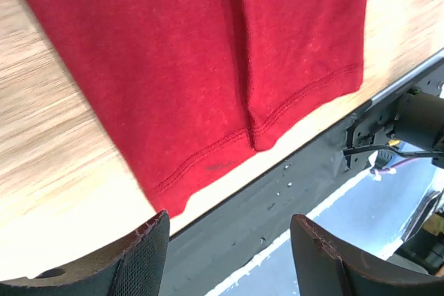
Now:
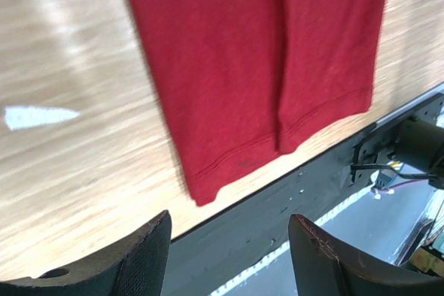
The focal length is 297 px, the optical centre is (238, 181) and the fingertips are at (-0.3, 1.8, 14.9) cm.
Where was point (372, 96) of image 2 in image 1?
[363, 71]
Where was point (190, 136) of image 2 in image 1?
[140, 146]
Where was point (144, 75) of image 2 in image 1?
[65, 83]
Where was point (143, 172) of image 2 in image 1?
[92, 192]
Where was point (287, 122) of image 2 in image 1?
[260, 115]
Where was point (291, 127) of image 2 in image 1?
[267, 120]
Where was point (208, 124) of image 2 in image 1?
[161, 130]
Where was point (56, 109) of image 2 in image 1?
out of view
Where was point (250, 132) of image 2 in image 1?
[218, 130]
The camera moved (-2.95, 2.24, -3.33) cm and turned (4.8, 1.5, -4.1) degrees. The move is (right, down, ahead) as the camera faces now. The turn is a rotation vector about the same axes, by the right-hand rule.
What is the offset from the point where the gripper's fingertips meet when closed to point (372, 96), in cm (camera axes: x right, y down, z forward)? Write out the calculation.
In image 1: (363, 71)
Lens distortion: small
Without the rotation = (363, 71) rotated by (-4.8, -1.5, 4.1) degrees = (357, 108)
Disparity in x = 357 − 372 = -15 px
Pixels from centre = 357 − 238 = 119 px
Depth = (focal length × move right − pixels from centre × move ahead) ÷ disparity = (297 × (-2.95) − 119 × (-3.33)) ÷ (-15) = (-876.15 − (-396.27)) ÷ (-15) = -479.88 ÷ (-15) = 32.0 cm
Right of the camera ≈ 14.6 cm
Down from the camera ≈ -9.3 cm
From the fingertips = (right, down, depth) − fingertips = (14.6, -9.3, 32.0) − (-0.3, 1.8, 14.9) = (14.9, -11.1, 17.1) cm
Is that point where the fingertips would close? no
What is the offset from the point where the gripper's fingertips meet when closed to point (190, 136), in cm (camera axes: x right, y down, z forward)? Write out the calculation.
In image 1: (140, 146)
Lens distortion: small
Without the rotation = (140, 146) rotated by (-4.8, -1.5, 4.1) degrees = (134, 164)
Disparity in x = 134 − 190 = -56 px
Pixels from centre = 134 − 238 = -104 px
Depth = (focal length × move right − pixels from centre × move ahead) ÷ disparity = (297 × (-2.95) − (-104) × (-3.33)) ÷ (-56) = (-876.15 − 346.32) ÷ (-56) = -1222.47 ÷ (-56) = 21.8 cm
Right of the camera = (x − centre x) × depth ÷ focal length = (190 − 238) × 21.8 ÷ 297 = -3.5 cm
Down from the camera = (y − centre y) × depth ÷ focal length = (136 − 181) × 21.8 ÷ 297 = -3.3 cm
From the fingertips = (right, down, depth) − fingertips = (-3.5, -3.3, 21.8) − (-0.3, 1.8, 14.9) = (-3.2, -5.1, 6.9) cm
Is that point where the fingertips would close? no
